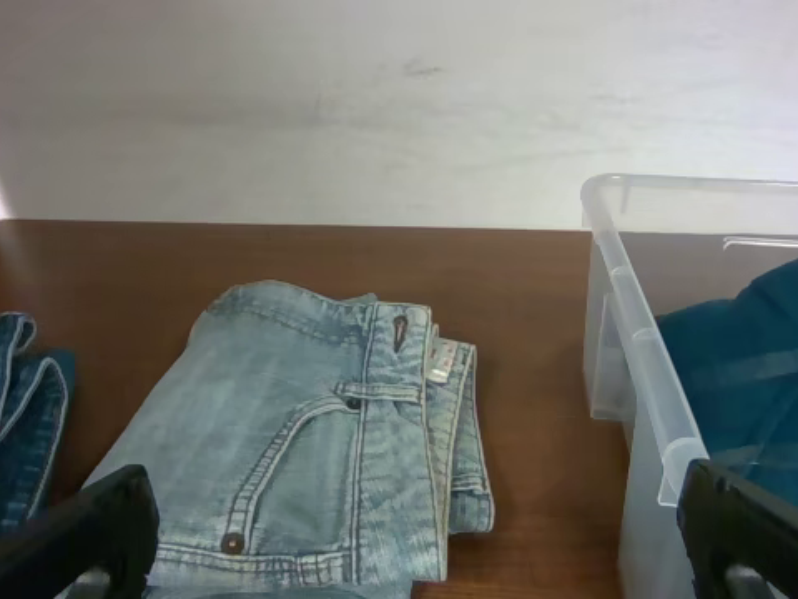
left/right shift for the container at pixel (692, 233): 7.1 in to the right.
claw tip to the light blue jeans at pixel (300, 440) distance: 8.5 in.
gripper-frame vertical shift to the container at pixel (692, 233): 1.8 in down.
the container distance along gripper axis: 10.7 in.
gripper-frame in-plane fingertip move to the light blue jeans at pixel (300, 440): 2.6 in to the left, then 5.0 in down.
